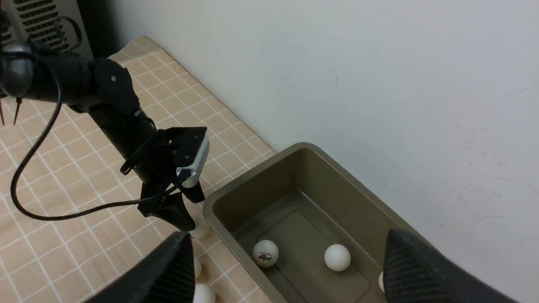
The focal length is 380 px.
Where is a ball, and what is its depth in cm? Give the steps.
Pixel: (337, 258)
Opposite edges: (337, 244), (337, 271)
Size in pixels = 271 − 244 = 27 px
Real size ≈ 4.0 cm
Distance from the camera = focal length × real size / size in pixels = 380 × 4.0 / 27 = 56.3 cm
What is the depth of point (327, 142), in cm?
62.9
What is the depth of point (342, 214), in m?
0.642
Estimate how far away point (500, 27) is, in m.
0.354
